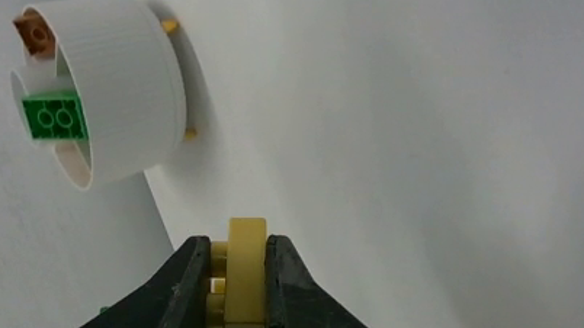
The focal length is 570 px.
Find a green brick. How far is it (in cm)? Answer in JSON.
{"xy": [54, 112], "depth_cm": 39.9}
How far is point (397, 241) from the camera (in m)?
0.31
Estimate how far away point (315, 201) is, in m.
0.36
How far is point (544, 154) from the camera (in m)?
0.22
